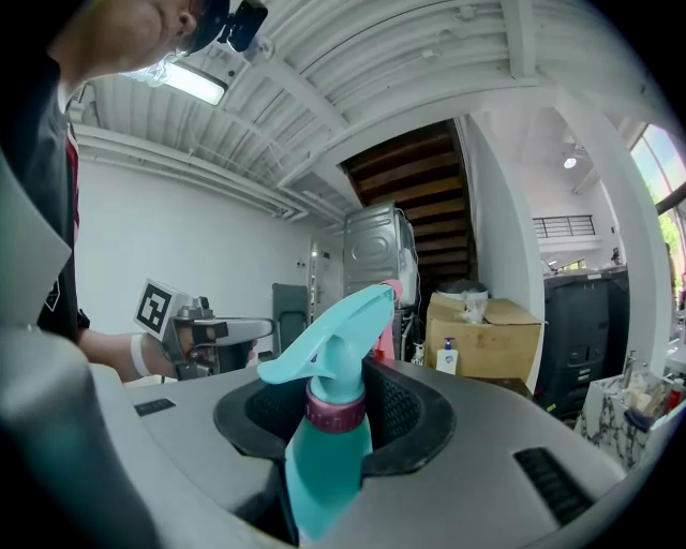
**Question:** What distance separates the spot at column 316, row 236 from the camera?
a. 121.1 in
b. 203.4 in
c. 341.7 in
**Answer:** a.

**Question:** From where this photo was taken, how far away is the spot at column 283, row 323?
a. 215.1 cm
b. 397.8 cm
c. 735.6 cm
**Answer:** a.

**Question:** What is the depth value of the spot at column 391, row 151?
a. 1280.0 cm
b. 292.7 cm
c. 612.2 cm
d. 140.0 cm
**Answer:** d.

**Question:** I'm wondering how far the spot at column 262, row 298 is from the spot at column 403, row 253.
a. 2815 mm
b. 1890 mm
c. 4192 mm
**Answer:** b.

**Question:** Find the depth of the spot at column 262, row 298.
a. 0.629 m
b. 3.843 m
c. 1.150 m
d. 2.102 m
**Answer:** d.

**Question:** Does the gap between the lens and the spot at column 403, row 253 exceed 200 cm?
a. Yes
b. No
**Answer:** b.

